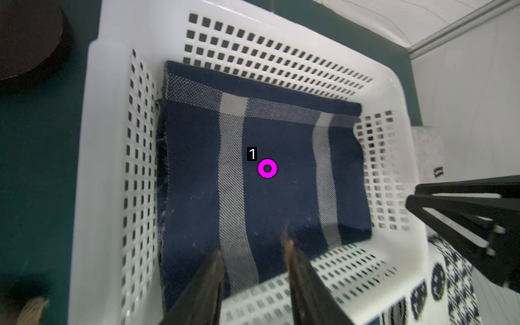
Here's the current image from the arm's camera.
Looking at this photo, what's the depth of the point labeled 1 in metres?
0.217 m

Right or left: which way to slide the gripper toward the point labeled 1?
right

